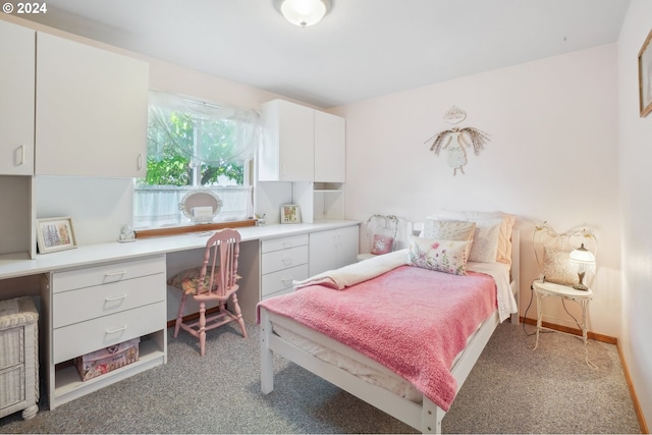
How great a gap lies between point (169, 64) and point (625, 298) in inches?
162

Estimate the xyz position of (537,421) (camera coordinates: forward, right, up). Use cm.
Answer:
(170, 113, -109)

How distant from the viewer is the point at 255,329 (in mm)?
2846

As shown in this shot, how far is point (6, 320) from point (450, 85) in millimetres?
3859

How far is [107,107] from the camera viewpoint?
85.0 inches

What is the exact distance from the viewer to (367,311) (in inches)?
64.7

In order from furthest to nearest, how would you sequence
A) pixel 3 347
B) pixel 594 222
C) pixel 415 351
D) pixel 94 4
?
pixel 594 222 > pixel 94 4 > pixel 3 347 > pixel 415 351

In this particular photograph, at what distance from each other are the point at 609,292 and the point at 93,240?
13.5 ft

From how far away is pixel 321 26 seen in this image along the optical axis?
2.23 m

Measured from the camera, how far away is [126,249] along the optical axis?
7.34 feet

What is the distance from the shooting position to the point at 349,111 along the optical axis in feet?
13.7

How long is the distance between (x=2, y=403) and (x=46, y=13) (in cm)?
233

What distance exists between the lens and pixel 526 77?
2861mm

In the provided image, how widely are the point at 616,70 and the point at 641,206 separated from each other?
143cm

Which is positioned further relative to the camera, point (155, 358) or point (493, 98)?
point (493, 98)

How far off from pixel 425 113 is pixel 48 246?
3.50m

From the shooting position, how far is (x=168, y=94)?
2754 mm

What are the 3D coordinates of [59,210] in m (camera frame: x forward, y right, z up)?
(2.29, -1.92, 0.05)

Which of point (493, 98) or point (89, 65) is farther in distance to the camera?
point (493, 98)

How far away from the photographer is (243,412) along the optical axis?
1.78 m

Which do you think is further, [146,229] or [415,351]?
[146,229]

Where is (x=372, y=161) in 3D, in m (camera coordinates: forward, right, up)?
(3.98, 0.58, 0.70)

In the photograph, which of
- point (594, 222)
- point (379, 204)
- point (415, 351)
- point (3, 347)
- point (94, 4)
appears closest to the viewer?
point (415, 351)
